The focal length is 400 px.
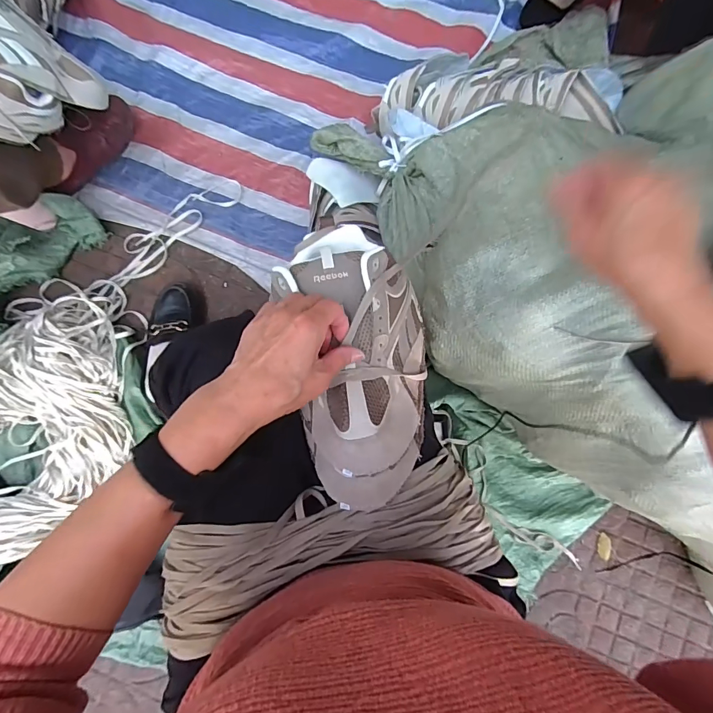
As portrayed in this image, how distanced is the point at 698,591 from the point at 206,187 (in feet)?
4.04

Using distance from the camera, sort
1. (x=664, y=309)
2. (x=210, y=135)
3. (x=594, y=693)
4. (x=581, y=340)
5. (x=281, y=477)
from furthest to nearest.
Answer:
1. (x=210, y=135)
2. (x=581, y=340)
3. (x=281, y=477)
4. (x=664, y=309)
5. (x=594, y=693)

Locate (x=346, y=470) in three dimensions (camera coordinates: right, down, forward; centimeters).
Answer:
(-0.9, 10.4, 36.7)

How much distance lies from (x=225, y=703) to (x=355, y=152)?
666 millimetres

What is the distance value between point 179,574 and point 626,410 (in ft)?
1.72

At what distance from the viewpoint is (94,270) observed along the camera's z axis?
831 millimetres

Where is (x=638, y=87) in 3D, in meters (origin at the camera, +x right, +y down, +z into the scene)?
(0.540, -0.513, 0.773)

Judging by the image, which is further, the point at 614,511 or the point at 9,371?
the point at 614,511

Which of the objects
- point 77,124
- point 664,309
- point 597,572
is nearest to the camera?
point 664,309

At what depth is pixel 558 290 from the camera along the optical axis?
0.48 meters

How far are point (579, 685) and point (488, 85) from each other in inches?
32.48

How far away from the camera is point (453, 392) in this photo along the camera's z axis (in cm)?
70.2

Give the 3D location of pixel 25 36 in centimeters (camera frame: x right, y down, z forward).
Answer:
(-43.0, -41.5, 52.4)

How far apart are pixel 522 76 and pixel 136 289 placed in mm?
824

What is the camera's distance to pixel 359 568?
0.33m

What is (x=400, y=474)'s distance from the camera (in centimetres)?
37.7

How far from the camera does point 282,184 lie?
33.66 inches

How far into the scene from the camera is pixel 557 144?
0.52 meters

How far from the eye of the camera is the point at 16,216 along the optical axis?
2.449 feet

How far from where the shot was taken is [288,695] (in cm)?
20.6

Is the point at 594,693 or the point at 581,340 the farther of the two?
the point at 581,340

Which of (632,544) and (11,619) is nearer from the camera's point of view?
(11,619)

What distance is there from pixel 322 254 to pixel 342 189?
34.4cm
